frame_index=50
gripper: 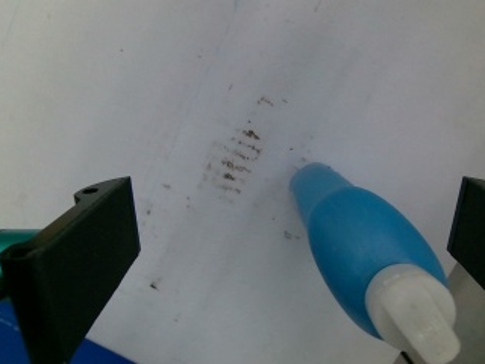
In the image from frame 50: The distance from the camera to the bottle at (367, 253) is 0.145m.
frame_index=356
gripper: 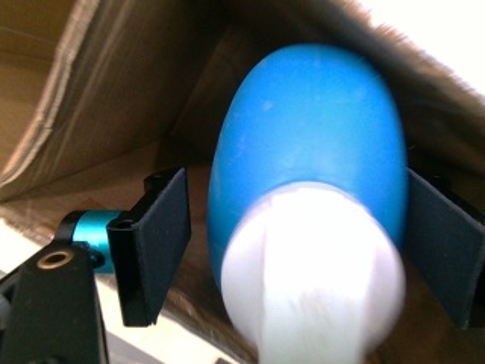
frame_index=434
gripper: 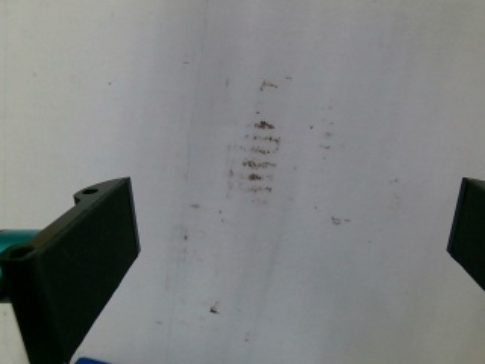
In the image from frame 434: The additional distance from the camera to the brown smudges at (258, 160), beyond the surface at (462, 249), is 0.195m.
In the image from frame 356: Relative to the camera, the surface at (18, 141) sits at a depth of 0.131m.
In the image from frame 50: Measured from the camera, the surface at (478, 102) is 0.290m away.
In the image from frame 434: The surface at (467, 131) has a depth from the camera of 0.254m.
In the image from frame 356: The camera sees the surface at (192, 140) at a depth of 0.246m.
